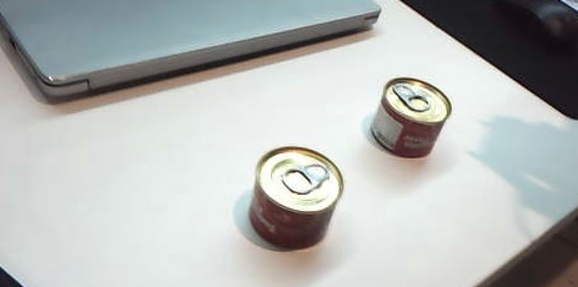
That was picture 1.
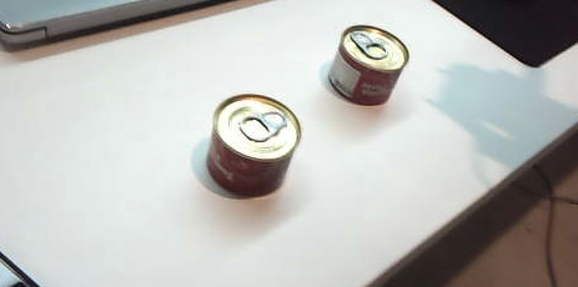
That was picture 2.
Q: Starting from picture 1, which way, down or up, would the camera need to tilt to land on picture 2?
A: down
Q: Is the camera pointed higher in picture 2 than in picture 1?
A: no
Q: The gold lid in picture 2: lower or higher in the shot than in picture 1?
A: higher
